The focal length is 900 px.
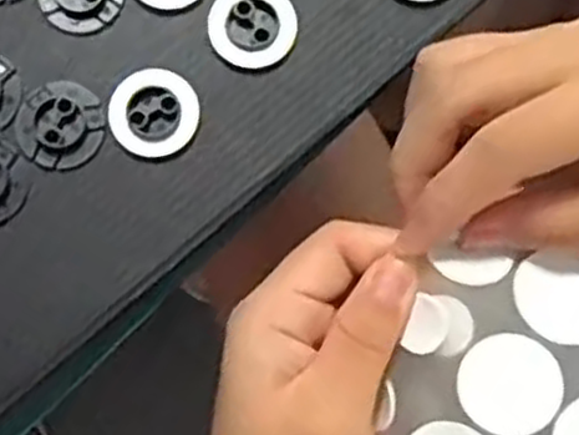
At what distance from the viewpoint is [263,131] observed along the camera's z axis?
11.35 inches

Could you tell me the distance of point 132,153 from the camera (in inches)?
11.03

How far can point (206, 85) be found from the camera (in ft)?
0.939

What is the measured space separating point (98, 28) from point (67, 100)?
2.6 centimetres

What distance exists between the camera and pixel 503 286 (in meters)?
0.269

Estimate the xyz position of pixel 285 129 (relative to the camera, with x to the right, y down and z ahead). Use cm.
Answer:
(-0.1, -2.8, 29.0)

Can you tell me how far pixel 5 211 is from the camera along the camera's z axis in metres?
0.274

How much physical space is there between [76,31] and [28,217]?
0.204ft

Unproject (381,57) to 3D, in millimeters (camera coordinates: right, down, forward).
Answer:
(30, -52, 294)

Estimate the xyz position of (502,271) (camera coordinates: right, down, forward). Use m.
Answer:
(0.061, 0.015, 0.269)

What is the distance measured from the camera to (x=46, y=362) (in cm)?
27.3

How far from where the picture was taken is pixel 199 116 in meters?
0.285

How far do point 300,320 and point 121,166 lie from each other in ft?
0.242

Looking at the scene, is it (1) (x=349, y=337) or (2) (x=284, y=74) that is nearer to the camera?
(1) (x=349, y=337)

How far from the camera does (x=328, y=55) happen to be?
294 mm

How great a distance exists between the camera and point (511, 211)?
262 mm

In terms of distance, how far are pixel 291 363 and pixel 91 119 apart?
98 mm

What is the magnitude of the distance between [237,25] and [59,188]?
0.078 m
